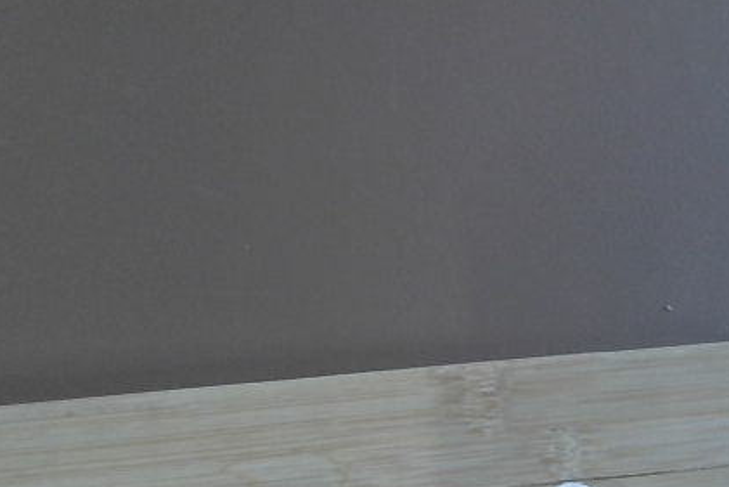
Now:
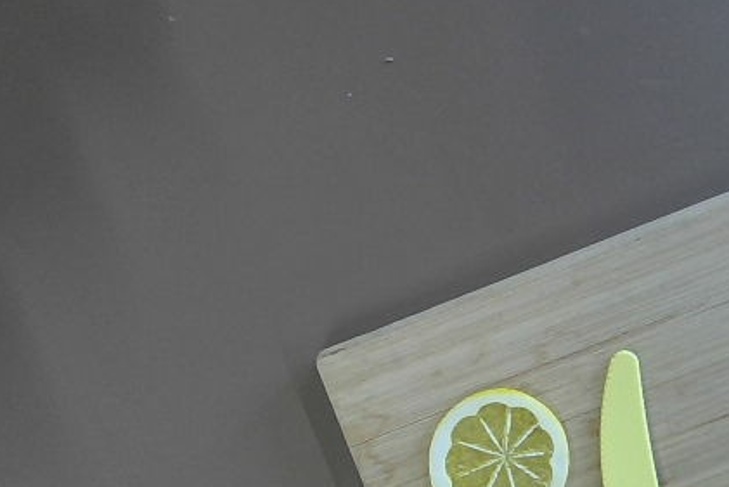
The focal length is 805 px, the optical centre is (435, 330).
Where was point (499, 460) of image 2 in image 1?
out of view
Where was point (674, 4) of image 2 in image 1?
[270, 93]
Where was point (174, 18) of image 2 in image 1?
out of view
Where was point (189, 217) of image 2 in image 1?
out of view
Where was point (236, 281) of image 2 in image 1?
out of view
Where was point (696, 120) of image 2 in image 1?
[255, 264]
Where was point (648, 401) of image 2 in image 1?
out of view
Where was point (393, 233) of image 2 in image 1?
out of view
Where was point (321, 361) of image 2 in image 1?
out of view
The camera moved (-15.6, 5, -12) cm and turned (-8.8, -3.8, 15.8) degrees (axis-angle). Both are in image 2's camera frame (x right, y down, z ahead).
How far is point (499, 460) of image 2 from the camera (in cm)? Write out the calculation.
Same point in image 1: out of view, so can't triangulate
Estimated depth ≈ 32.8 cm
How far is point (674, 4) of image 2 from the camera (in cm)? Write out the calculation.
Same point in image 1: (270, 93)
Lens distortion: small
With the camera's turn undone = (270, 93) rotated by (8.8, 3.8, -15.8) degrees = (239, 8)
Parallax in x = 239 − 674 = -435 px
Pixels from centre = 239 − 435 = -196 px
Depth = (focal length × move right − pixels from centre × move ahead) / parallax = (805 × (-15.6) − (-196) × (-12)) / (-435) = (-12558 − 2352) / (-435) = -14910 / (-435) = 34.3 cm
